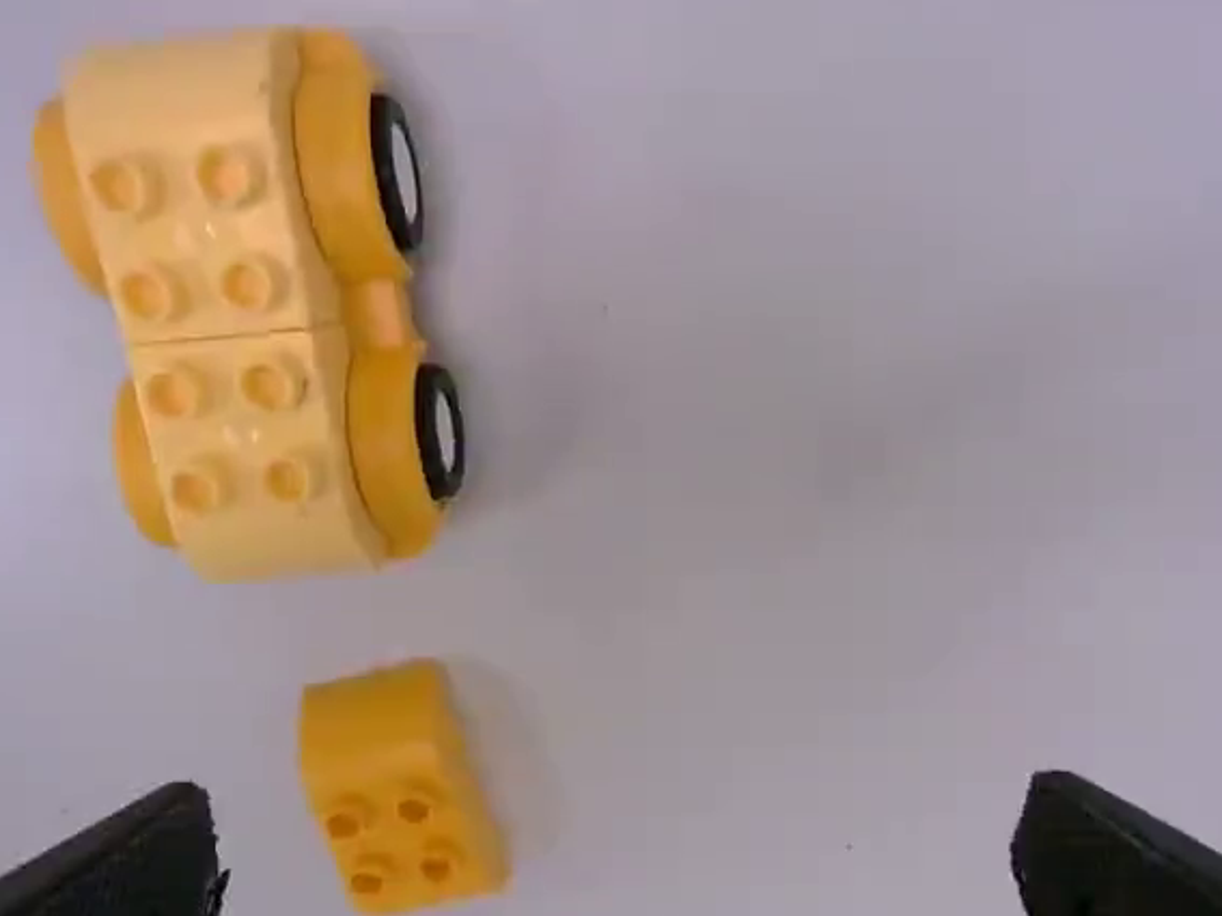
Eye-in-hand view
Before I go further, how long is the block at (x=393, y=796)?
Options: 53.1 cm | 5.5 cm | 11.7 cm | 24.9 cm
5.5 cm
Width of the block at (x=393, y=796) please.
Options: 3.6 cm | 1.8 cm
3.6 cm
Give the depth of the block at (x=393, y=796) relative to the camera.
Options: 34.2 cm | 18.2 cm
18.2 cm
